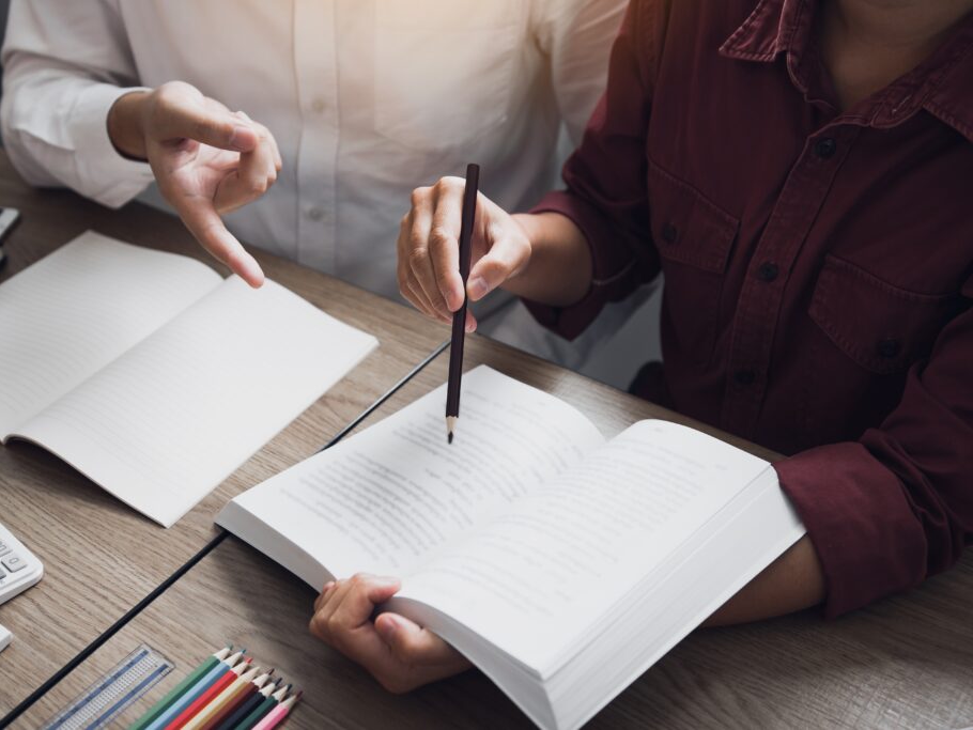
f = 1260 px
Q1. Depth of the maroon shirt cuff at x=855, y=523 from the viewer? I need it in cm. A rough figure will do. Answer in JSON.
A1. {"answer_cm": 67}

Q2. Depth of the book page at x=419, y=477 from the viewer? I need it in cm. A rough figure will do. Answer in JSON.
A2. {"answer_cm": 71}

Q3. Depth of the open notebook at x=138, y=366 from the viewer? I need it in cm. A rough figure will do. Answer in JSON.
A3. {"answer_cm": 81}

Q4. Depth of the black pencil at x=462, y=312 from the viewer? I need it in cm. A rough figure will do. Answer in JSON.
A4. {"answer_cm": 73}

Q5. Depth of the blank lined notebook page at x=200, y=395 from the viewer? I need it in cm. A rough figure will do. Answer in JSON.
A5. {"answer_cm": 79}

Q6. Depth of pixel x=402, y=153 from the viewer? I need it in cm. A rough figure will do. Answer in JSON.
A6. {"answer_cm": 102}

